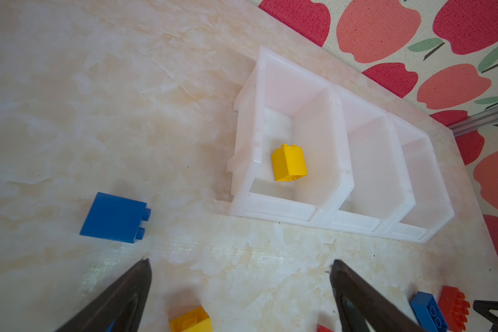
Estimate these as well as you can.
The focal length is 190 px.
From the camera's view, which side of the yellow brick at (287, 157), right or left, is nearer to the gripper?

Left

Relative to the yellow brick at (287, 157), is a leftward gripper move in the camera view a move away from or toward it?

Away from

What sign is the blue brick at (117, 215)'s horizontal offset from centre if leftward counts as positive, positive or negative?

Positive

